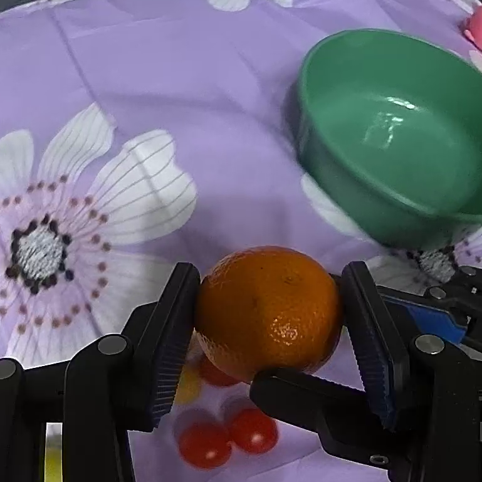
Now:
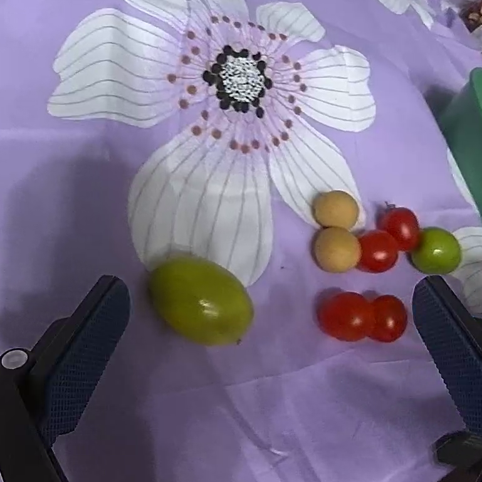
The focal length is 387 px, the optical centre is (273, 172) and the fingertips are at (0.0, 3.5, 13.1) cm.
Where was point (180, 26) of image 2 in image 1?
out of view
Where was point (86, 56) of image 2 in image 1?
out of view
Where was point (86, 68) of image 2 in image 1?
out of view
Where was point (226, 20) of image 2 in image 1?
[7, 203]
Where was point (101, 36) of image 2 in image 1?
out of view
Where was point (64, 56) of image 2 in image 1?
out of view
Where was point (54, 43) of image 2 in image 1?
out of view
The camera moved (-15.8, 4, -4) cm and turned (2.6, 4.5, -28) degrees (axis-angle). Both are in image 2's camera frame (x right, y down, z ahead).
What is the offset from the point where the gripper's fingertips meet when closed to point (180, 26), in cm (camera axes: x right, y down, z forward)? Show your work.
Same point in image 1: out of view, so can't triangulate
Depth by eye ~ 22.3 cm
Right of the camera ~ -5.8 cm
Down from the camera ~ -9.1 cm
From the fingertips = (right, down, depth) - fingertips = (-5.8, -9.1, 22.3) - (0.0, 3.5, 13.1) = (-5.8, -12.6, 9.2) cm
Between the fingers? no
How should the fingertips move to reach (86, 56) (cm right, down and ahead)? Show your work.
Same point in image 1: out of view, so can't triangulate
Depth by eye ~ 17.7 cm
Right of the camera ~ -9.7 cm
Down from the camera ~ -6.0 cm
From the fingertips = (right, down, depth) - fingertips = (-9.7, -6.0, 17.7) - (0.0, 3.5, 13.1) = (-9.7, -9.5, 4.6) cm
Between the fingers? no
